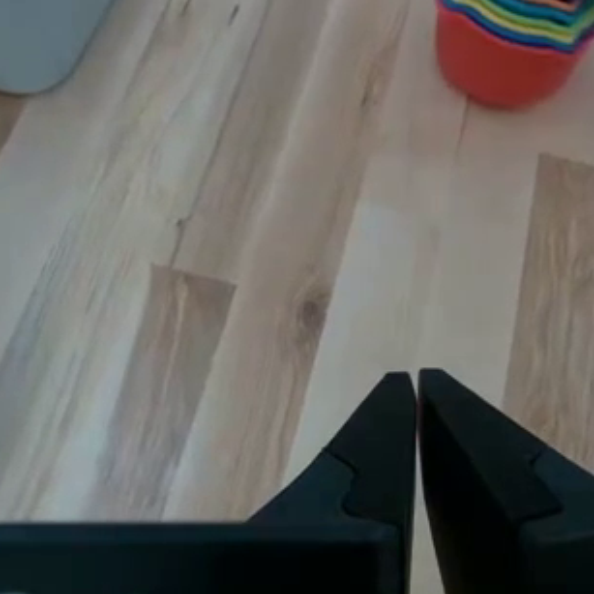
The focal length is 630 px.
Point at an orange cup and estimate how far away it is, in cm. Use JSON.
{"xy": [507, 72], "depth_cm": 31.0}
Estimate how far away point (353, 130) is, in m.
0.327
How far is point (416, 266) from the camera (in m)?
0.302
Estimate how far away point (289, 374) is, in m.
0.277
